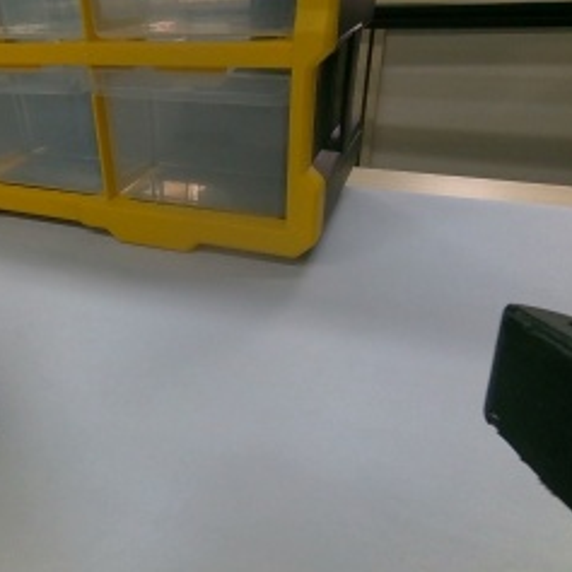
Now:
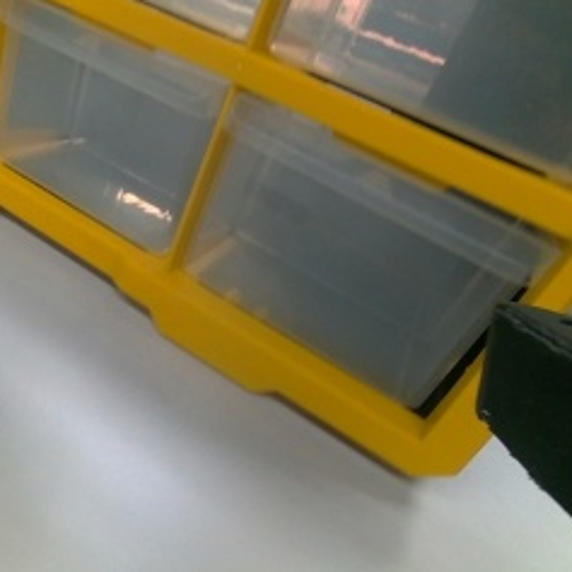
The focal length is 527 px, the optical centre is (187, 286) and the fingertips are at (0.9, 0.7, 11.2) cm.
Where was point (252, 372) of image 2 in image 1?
[181, 238]
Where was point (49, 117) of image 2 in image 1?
[12, 141]
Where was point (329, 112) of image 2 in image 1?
[149, 57]
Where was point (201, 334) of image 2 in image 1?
[143, 229]
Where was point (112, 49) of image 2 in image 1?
[16, 77]
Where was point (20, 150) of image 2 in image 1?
out of view
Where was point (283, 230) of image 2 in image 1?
[184, 149]
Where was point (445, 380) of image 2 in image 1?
[288, 189]
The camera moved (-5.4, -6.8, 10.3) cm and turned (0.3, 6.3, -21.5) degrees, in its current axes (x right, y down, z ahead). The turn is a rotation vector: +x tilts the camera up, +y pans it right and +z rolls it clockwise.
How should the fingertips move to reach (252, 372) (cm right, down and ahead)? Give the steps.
Same point in image 1: (181, 238)
Lens distortion: small
Without the rotation = (181, 238) rotated by (-0.3, -6.3, 21.5) degrees = (142, 231)
Parallax in y = 231 - 372 = -141 px
Pixels from centre = 231 - 286 = -55 px
Depth = (focal length * move down - pixels from centre * move ahead) / parallax = (527 * (-6.8) - (-55) * 10.3) / (-141) = (-3583.6 - (-566.5)) / (-141) = -3017.1 / (-141) = 21.4 cm
Right of the camera = (x - centre x) * depth / focal length = (252 - 187) * 21.4 / 527 = 2.6 cm
Down from the camera = (y - centre y) * depth / focal length = (372 - 286) * 21.4 / 527 = 3.5 cm
Offset = (right, down, depth) - fingertips = (2.6, 3.5, 21.4) - (0.9, 0.7, 11.2) = (1.7, 2.8, 10.2) cm
Between the fingers? no
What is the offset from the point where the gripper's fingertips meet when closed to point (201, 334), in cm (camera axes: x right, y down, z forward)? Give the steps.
Same point in image 1: (143, 229)
Lens distortion: small
Without the rotation = (143, 229) rotated by (-0.3, -6.3, 21.5) degrees = (109, 208)
Parallax in y = 208 - 334 = -126 px
Pixels from centre = 208 - 286 = -78 px
Depth = (focal length * move down - pixels from centre * move ahead) / parallax = (527 * (-6.8) - (-78) * 10.3) / (-126) = (-3583.6 - (-803.4)) / (-126) = -2780.2 / (-126) = 22.1 cm
Right of the camera = (x - centre x) * depth / focal length = (201 - 187) * 22.1 / 527 = 0.6 cm
Down from the camera = (y - centre y) * depth / focal length = (334 - 286) * 22.1 / 527 = 2.0 cm
Offset = (right, down, depth) - fingertips = (0.6, 2.0, 22.1) - (0.9, 0.7, 11.2) = (-0.3, 1.3, 10.9) cm
Between the fingers? no
